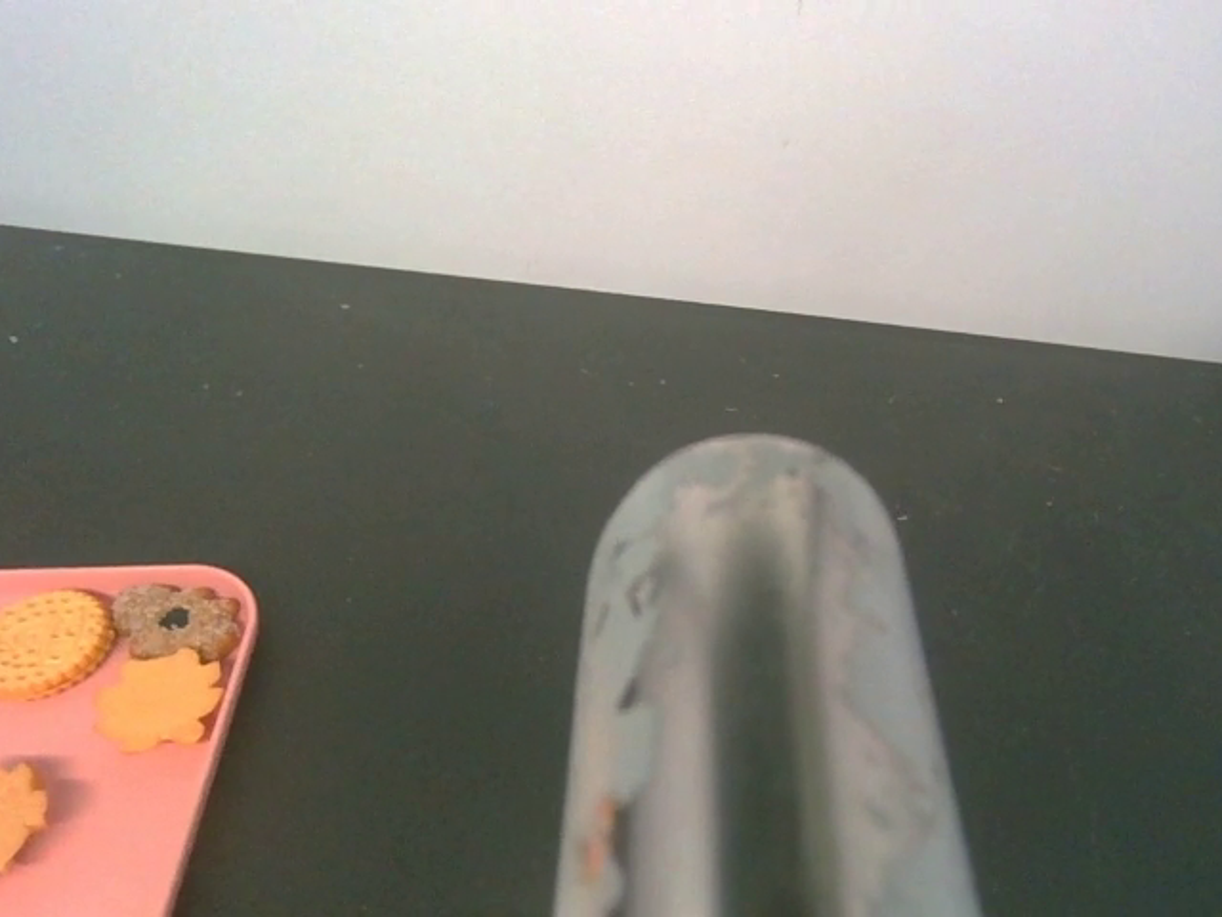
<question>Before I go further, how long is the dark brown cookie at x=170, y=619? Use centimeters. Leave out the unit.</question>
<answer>5.0</answer>
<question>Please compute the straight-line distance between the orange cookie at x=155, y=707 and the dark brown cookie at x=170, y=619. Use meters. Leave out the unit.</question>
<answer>0.045</answer>
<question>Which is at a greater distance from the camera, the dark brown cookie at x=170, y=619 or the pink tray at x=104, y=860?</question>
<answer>dark brown cookie</answer>
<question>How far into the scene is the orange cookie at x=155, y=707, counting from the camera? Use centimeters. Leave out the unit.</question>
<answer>30.5</answer>
